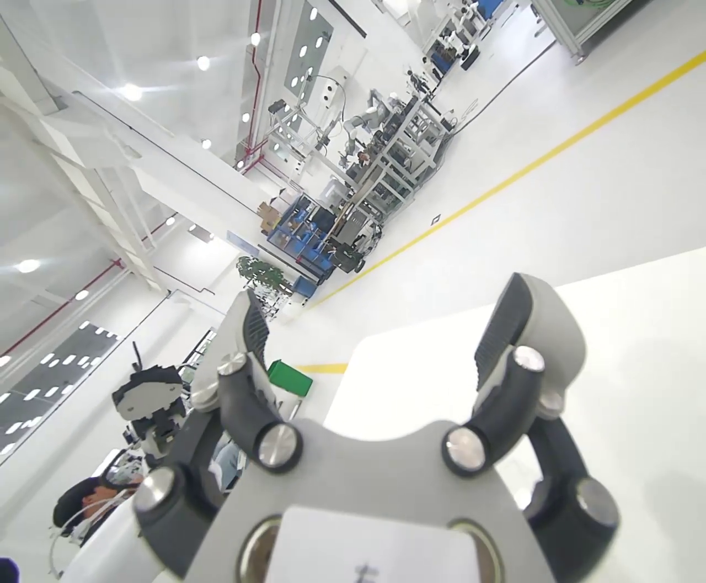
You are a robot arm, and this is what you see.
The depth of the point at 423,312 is 1.9 metres.
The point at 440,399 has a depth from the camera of 0.4 metres.
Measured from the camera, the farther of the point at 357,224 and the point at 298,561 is the point at 357,224.
